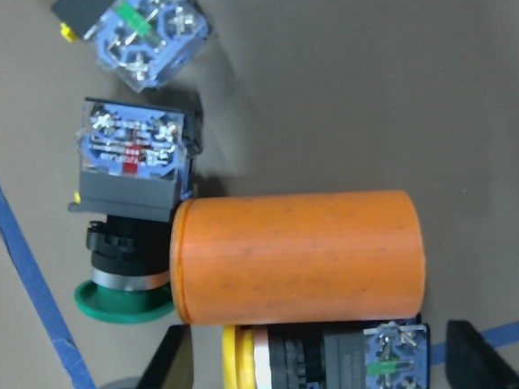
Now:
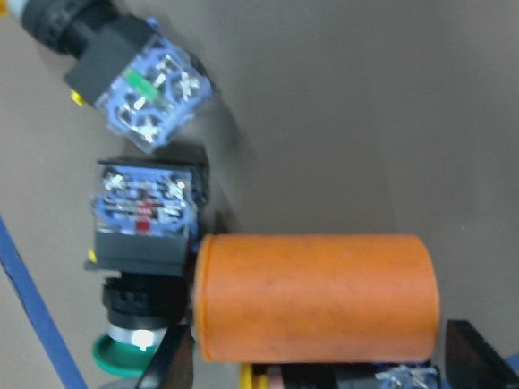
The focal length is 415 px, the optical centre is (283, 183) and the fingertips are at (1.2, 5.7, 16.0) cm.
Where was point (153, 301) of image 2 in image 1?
[138, 246]
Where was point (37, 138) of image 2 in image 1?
[26, 77]
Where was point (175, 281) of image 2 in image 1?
[162, 226]
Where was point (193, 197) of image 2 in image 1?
[185, 142]
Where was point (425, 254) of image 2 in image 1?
[413, 215]
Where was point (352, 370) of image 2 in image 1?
[339, 326]
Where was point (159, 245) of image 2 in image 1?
[147, 188]
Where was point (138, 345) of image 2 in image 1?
[121, 290]
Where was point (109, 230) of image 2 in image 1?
[95, 171]
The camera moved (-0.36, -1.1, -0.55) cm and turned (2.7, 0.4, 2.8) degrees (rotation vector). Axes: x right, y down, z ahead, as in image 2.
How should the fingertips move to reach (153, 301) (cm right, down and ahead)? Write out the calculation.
Match in image 1: (138, 246)
Lens distortion: small
Corrected for the turn = (138, 246) rotated by (-2.7, -0.4, -2.8) degrees = (137, 274)
Parallax in y = 274 − 301 = -27 px
Pixels from centre = 274 − 183 = 91 px
Depth = (focal length × move down − pixels from centre × move ahead) ÷ parallax = (415 × (-1.1) − 91 × (-0.55)) ÷ (-27) = (-456.5 − (-50.05)) ÷ (-27) = -406.45 ÷ (-27) = 15.1 cm
Right of the camera = (x − centre x) × depth ÷ focal length = (153 − 283) × 15.1 ÷ 415 = -4.7 cm
Down from the camera = (y − centre y) × depth ÷ focal length = (301 − 183) × 15.1 ÷ 415 = 4.3 cm
Offset = (right, down, depth) − fingertips = (-4.7, 4.3, 15.1) − (1.2, 5.7, 16.0) = (-5.9, -1.4, -0.9) cm
Between the fingers? no
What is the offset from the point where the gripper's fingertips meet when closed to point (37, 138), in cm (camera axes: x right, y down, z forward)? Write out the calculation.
Match in image 1: (26, 77)
Lens distortion: small
Corrected for the turn = (26, 77) rotated by (-2.7, -0.4, -2.8) degrees = (20, 110)
Parallax in y = 110 − 138 = -28 px
Pixels from centre = 110 − 183 = -73 px
Depth = (focal length × move down − pixels from centre × move ahead) ÷ parallax = (415 × (-1.1) − (-73) × (-0.55)) ÷ (-28) = (-456.5 − 40.15) ÷ (-28) = -496.65 ÷ (-28) = 17.7 cm
Right of the camera = (x − centre x) × depth ÷ focal length = (37 − 283) × 17.7 ÷ 415 = -10.5 cm
Down from the camera = (y − centre y) × depth ÷ focal length = (138 − 183) × 17.7 ÷ 415 = -1.9 cm
Offset = (right, down, depth) − fingertips = (-10.5, -1.9, 17.7) − (1.2, 5.7, 16.0) = (-11.7, -7.6, 1.7) cm
Between the fingers? no
